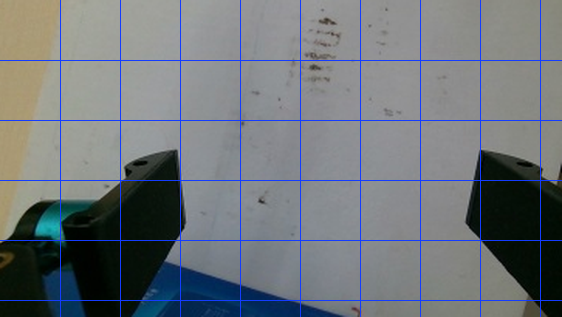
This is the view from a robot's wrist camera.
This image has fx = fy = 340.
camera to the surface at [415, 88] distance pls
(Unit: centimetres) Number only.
30.3
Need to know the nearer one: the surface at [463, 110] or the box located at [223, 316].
box located at [223, 316]
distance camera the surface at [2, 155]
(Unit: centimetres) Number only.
34.8
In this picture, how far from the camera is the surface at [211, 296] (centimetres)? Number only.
28.3
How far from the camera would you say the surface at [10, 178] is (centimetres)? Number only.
34.7
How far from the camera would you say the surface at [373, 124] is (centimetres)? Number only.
30.7
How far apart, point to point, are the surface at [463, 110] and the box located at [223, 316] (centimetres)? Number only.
27.0
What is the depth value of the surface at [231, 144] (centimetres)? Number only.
32.1
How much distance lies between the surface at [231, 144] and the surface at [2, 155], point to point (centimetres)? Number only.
23.7
